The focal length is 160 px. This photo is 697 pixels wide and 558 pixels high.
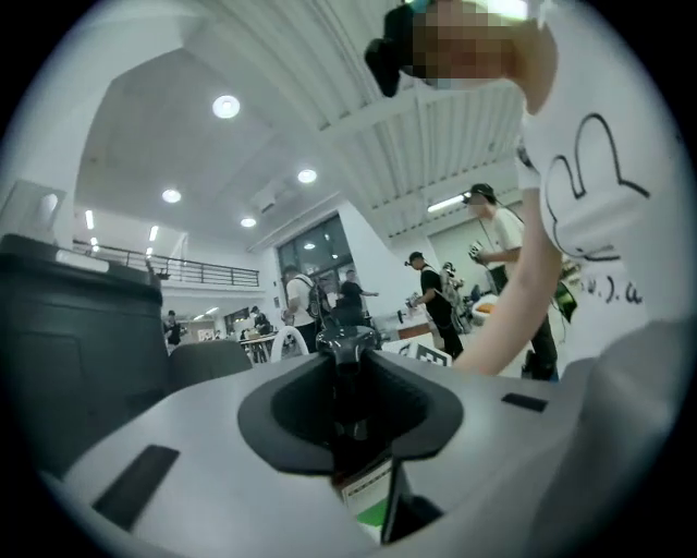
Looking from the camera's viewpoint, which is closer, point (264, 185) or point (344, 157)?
point (344, 157)

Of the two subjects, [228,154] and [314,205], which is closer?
[228,154]

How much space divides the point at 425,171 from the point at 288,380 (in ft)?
10.37

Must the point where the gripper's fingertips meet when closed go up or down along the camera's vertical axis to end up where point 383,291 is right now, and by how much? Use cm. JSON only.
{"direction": "down", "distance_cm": 45.2}

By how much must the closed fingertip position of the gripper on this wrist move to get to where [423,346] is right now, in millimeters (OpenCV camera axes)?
(103, 51, 102)

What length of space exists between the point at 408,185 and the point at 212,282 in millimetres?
6024

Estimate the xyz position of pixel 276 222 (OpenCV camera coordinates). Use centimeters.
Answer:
(-261.7, -191.2, 574.4)

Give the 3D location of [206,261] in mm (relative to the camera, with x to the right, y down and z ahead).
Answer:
(-4559, -416, 4411)

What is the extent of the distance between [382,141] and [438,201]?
2.25m

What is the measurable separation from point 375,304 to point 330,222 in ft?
10.95

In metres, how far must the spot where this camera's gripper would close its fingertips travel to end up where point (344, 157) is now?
2.19

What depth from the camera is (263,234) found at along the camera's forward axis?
6.02m

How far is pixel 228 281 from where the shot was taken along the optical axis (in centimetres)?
493.3

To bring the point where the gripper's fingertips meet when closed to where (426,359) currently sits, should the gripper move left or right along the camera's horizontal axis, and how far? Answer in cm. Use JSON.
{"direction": "right", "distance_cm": 10.1}

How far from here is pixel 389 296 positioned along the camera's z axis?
4498mm

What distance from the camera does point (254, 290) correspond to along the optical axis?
5.76 m

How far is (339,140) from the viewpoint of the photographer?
4.689 feet

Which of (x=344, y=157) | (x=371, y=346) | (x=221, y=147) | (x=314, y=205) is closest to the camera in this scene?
(x=371, y=346)

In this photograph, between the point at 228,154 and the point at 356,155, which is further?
the point at 228,154

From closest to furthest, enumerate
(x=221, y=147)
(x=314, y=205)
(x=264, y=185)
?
1. (x=221, y=147)
2. (x=264, y=185)
3. (x=314, y=205)

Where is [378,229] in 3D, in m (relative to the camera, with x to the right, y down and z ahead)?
(0.739, -1.009, 3.616)

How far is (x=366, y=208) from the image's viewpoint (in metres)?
2.65

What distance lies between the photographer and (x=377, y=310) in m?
4.57

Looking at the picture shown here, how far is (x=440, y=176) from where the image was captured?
2.48m

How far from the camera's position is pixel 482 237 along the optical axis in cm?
382.0

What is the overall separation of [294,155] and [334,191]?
1853 mm

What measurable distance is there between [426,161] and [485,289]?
11.944ft
